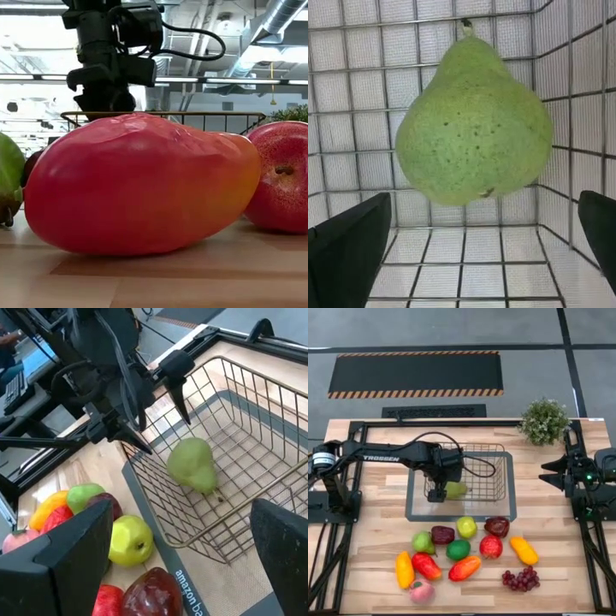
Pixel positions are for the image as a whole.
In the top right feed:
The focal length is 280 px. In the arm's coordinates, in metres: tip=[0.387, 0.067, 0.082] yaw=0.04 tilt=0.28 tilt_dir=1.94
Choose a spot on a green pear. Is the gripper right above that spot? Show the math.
Green pear: at (472, 127)
Spot straight below the gripper: (485, 196)
Gap right in the picture ≈ -0.005 m
Gap up in the picture ≈ 0.030 m
Picture right, in the arm's axes = (cos(yaw), sin(yaw)) = (cos(0.04), sin(0.04)) = (0.999, 0.040)
Picture up, in the arm's axes = (-sin(yaw), cos(yaw)) = (-0.040, 0.999)
Move = gap right * picture right + gap up * picture up = -0.005 * (0.999, 0.040) + 0.030 * (-0.040, 0.999) = (-0.006, 0.030) m
Goal = tip + move = (0.387, 0.067) + (-0.006, 0.030) = (0.381, 0.097) m
Distance to move = sqrt((-0.006)^2 + 0.030^2) = 0.031 m
Lined up (within 0.02 m)? 0.031 >= 0.02, so no
